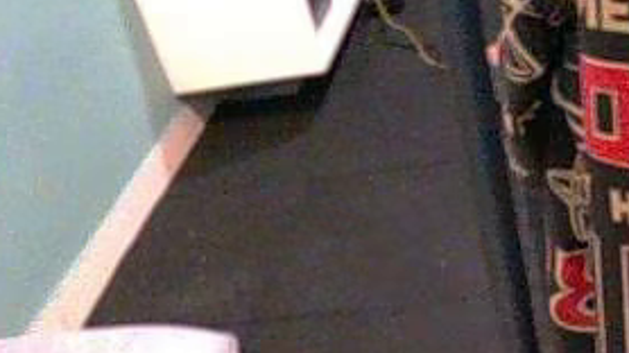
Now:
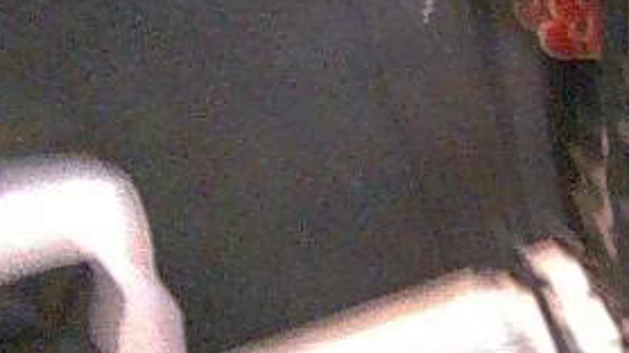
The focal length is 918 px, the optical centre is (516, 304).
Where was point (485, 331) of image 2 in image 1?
out of view
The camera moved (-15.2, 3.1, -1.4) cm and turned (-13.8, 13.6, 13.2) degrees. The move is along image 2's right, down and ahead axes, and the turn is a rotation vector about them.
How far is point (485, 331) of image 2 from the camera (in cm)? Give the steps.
Same point in image 1: out of view, so can't triangulate
Depth ≈ 107.4 cm
